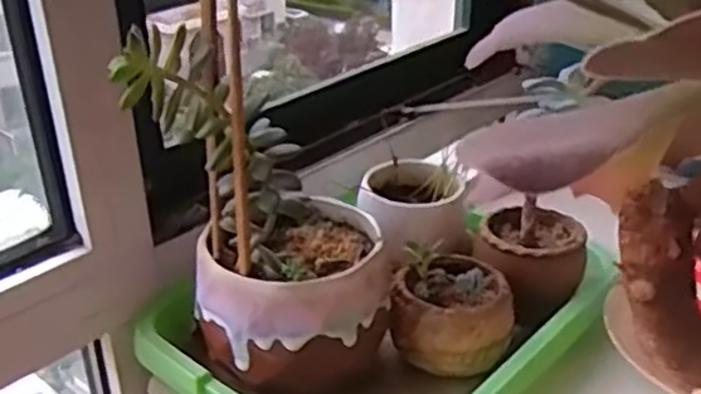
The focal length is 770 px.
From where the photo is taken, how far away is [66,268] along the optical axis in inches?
19.89

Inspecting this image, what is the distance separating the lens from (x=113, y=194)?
1.690 ft

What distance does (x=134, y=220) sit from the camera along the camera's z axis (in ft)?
1.76

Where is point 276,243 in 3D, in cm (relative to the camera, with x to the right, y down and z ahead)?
(-5.3, 3.3, 53.8)

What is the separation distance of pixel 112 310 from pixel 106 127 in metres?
0.14

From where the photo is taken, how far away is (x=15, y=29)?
0.46 m

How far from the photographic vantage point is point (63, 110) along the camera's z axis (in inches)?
18.92

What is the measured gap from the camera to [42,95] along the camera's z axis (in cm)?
47.0

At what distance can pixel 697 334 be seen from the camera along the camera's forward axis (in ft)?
0.67

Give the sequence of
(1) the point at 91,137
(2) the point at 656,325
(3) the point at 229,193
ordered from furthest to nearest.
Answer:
1. (1) the point at 91,137
2. (3) the point at 229,193
3. (2) the point at 656,325

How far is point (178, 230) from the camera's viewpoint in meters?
0.57

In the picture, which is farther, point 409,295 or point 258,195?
point 409,295

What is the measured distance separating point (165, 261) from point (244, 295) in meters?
0.13

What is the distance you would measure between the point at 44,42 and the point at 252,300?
20.0 centimetres

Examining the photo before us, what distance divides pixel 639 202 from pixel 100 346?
447mm

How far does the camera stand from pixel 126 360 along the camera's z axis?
56.2cm

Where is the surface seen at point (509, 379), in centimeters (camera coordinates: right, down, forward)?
(9.9, 11.5, 48.3)

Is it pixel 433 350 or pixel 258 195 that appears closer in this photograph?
pixel 258 195

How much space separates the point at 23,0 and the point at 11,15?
1.7 centimetres

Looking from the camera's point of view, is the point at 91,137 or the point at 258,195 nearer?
the point at 258,195

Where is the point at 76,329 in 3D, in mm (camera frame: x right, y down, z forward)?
(-193, 93, 524)

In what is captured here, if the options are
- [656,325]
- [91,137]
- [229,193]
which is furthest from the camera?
[91,137]

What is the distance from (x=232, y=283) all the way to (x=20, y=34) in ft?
0.65
